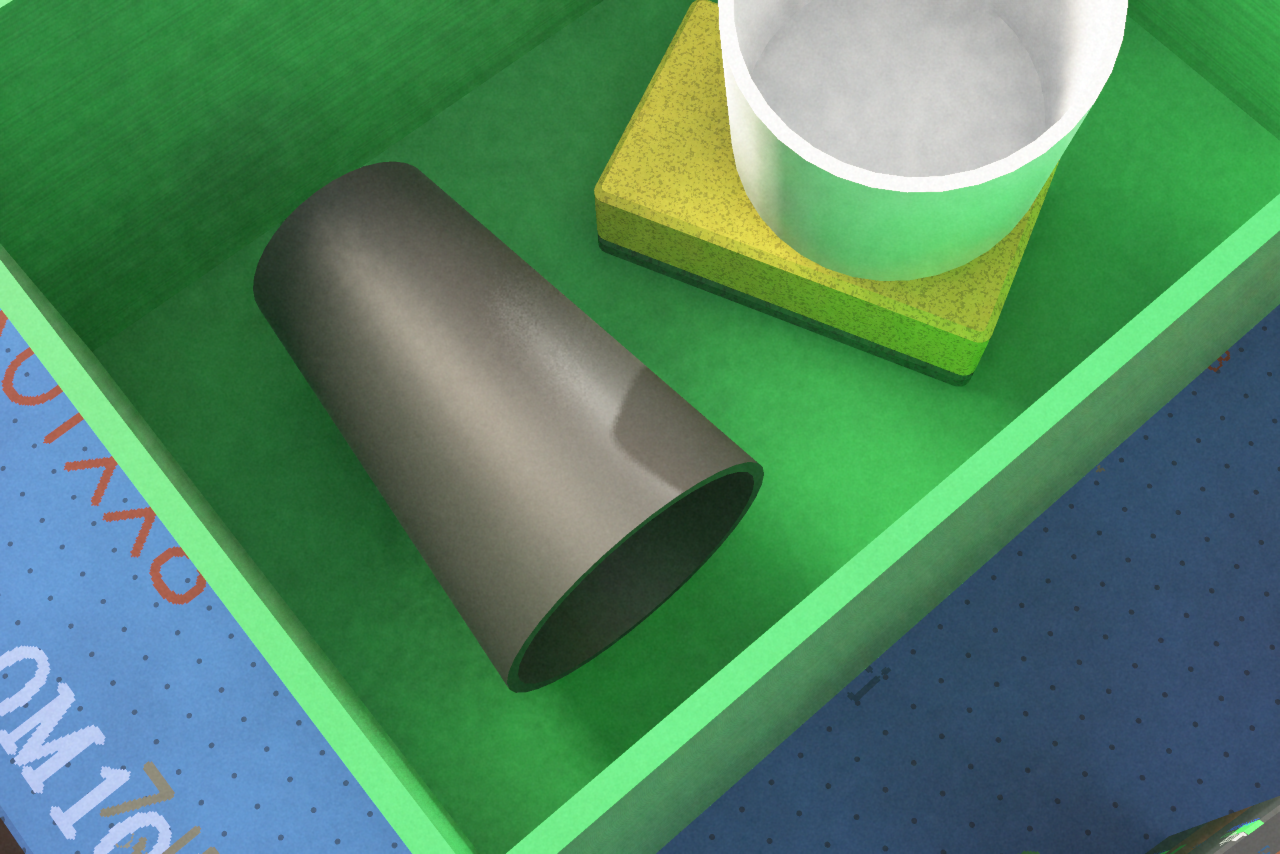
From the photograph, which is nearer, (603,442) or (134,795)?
(603,442)

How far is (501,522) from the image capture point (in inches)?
11.52

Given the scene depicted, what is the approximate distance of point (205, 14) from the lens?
1.050 ft

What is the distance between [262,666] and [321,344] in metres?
0.086

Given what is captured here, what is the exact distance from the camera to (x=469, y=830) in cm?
33.4

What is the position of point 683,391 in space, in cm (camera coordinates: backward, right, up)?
(-37.6, 1.1, 0.9)

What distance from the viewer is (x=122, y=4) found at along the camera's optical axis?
0.302 m

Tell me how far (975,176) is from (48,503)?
0.245 m

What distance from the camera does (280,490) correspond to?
367 millimetres

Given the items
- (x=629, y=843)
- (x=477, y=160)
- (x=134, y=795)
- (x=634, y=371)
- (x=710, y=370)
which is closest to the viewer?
(x=629, y=843)

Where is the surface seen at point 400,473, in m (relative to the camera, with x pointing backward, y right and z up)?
(-0.310, -0.052, -0.010)

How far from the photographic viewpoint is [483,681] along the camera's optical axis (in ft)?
1.139

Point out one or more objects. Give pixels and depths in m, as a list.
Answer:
- cup [498, 421]: 0.298 m

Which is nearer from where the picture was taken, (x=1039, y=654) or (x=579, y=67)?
(x=1039, y=654)

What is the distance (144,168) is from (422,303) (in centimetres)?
8.6

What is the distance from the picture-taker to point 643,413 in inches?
11.87

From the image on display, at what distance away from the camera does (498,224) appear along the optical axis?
396 mm

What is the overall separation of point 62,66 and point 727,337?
0.173 metres
